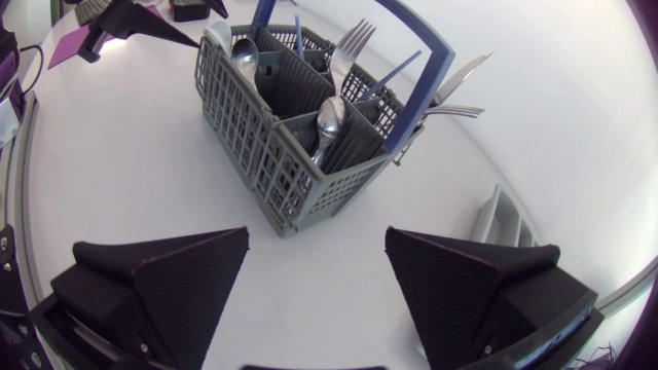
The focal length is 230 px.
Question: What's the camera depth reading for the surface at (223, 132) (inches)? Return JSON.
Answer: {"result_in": 9.1}

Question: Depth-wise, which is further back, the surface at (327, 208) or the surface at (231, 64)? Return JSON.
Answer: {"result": "surface at (327, 208)"}

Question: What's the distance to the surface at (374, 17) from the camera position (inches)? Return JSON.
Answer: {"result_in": 24.2}

